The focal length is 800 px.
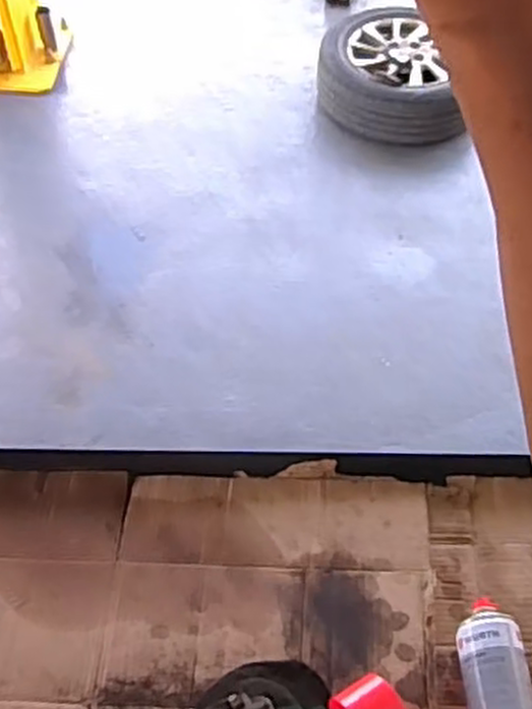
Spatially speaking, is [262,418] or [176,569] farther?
[262,418]

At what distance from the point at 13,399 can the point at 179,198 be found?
85.0 centimetres

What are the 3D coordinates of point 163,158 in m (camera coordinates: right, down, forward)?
(-0.317, -0.597, 2.631)

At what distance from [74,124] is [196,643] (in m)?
2.308

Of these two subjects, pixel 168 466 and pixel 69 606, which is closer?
pixel 69 606

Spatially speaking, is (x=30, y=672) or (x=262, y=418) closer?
(x=30, y=672)

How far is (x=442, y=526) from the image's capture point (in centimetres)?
89.6

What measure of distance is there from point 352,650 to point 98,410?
1336 mm

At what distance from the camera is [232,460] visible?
976mm

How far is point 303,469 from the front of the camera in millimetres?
941

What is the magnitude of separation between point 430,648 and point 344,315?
1361mm

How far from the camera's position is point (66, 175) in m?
2.644

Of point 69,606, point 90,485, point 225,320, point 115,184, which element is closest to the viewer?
point 69,606

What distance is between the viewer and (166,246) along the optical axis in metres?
2.408

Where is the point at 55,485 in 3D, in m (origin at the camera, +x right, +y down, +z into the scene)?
(-0.252, 0.159, 0.957)

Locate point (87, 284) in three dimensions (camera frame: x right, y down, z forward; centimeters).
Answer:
(-49.5, -18.6, 231.5)

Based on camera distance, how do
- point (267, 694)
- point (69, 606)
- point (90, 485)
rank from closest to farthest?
point (267, 694)
point (69, 606)
point (90, 485)

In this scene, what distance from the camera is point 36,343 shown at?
2.163 metres

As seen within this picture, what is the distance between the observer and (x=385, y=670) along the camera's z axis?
2.570 ft

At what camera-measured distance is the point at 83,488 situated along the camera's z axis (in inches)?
37.54

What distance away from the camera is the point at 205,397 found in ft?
6.657

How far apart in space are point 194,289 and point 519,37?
2.080 meters

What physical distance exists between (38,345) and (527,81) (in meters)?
2.057
